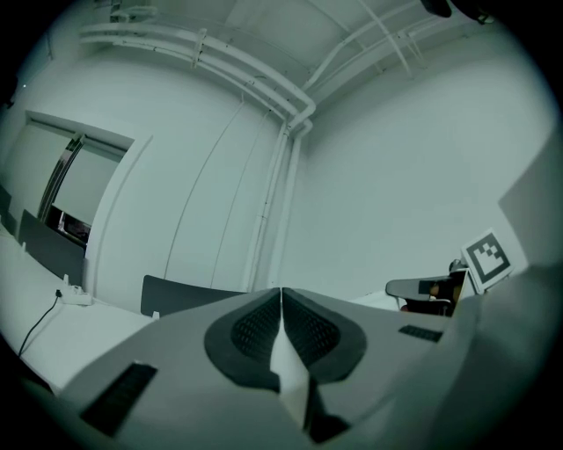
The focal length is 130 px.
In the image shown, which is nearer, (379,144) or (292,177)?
(379,144)

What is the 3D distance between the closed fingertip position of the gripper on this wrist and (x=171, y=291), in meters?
0.818

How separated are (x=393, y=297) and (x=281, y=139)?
4.903 ft

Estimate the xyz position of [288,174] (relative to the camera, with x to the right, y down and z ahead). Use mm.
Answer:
(57, -499, 1293)

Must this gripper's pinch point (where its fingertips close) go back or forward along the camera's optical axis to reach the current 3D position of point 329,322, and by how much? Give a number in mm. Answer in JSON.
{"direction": "back", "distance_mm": 49}

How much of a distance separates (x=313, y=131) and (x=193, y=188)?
1.787m

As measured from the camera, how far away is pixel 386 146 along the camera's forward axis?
784mm

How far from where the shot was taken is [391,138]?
760 mm

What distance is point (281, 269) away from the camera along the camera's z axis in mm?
1105

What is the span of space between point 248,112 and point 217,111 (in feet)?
1.104

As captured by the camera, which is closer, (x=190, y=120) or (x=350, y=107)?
(x=190, y=120)

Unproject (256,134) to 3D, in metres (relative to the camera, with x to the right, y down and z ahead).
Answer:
(-0.258, -0.895, 1.163)

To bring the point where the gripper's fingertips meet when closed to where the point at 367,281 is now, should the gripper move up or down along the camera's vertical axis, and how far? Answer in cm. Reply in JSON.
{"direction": "down", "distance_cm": 29.4}

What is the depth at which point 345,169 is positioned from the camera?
3.519ft

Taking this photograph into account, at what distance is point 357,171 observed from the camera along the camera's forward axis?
96.3 centimetres

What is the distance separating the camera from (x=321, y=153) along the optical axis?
140.5 centimetres

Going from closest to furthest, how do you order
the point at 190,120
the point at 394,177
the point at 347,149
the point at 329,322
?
the point at 329,322 → the point at 394,177 → the point at 190,120 → the point at 347,149

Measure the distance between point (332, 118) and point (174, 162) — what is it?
1.849 meters

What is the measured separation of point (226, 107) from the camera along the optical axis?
1.000 metres

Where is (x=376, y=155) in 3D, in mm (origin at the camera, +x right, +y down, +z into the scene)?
(736, -541, 850)

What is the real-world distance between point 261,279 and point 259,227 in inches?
16.57

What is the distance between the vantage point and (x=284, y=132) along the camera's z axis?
129.8cm

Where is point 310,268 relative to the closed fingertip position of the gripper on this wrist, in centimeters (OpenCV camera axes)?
(22.2, 32.0, 95.2)

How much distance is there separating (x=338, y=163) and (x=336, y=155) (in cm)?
12.0

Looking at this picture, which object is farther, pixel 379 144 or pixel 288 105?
pixel 288 105

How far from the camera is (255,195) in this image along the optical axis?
42.34 inches

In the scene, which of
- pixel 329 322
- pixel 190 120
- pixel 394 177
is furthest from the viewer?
pixel 190 120
